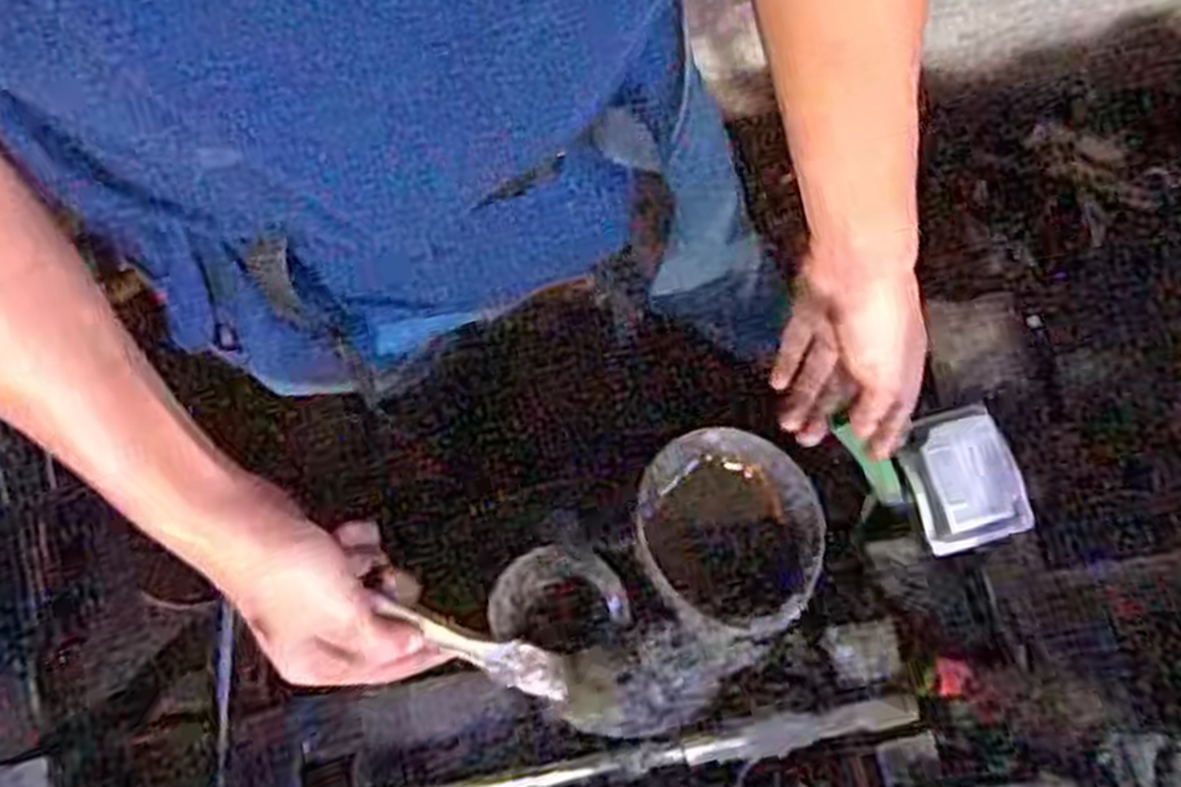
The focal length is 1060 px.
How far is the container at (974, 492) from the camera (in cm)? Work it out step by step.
Edges: (942, 413), (988, 548)
Physical size ≈ 9.4 cm
Size in pixels = √((988 - 942)² + (548 - 413)²) = 143 px
Distance = focal length × physical size / size in pixels = 1060 × 9.4 / 143 = 69.7 cm
